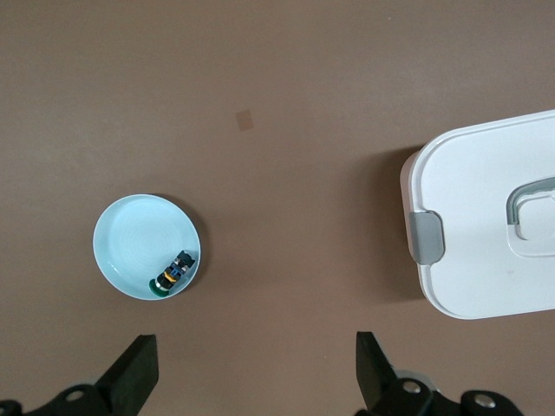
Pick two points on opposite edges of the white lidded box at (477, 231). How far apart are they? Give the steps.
Real size ≈ 23.3 cm
Edges: (477, 125), (477, 319)
Size in the image = 319 − 125 = 194 px
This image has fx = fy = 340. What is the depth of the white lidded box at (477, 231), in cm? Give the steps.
Distance = focal length × real size / size in the image = 340 × 23.3 / 194 = 40.8 cm
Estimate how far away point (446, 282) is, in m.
0.41
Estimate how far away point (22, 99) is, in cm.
54.6
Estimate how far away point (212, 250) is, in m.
0.57
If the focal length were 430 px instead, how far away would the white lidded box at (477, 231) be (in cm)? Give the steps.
Distance = focal length × real size / size in the image = 430 × 23.3 / 194 = 51.6 cm
